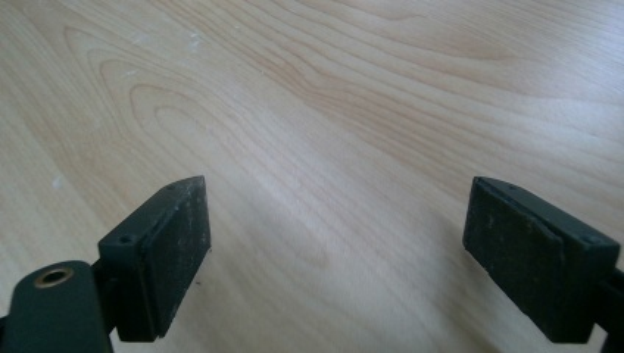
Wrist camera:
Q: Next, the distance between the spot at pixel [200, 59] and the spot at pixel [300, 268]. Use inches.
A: 4.7 inches
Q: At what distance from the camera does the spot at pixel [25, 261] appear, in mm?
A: 112 millimeters
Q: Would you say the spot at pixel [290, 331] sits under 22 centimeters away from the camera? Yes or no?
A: yes
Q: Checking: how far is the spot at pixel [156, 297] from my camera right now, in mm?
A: 65 millimeters
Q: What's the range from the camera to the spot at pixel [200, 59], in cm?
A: 16.2 centimeters
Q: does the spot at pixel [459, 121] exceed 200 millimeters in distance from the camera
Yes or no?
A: no
